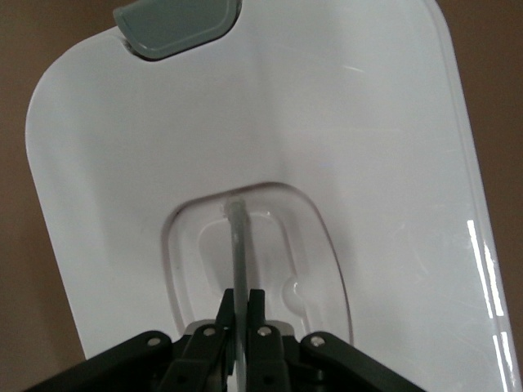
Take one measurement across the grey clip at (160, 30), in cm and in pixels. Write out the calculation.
Actual span ≈ 5.4 cm
Endpoints: (120, 30), (229, 30)
Span in pixels = 229 - 120 = 109 px
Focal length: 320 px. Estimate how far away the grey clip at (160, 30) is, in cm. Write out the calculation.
Depth = focal length * actual span / span in pixels = 320 * 5.4 / 109 = 15.9 cm
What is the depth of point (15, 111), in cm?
34.7
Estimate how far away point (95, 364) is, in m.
0.098
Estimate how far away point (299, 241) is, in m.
0.163
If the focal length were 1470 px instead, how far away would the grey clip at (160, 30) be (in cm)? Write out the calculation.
Depth = focal length * actual span / span in pixels = 1470 * 5.4 / 109 = 72.8 cm
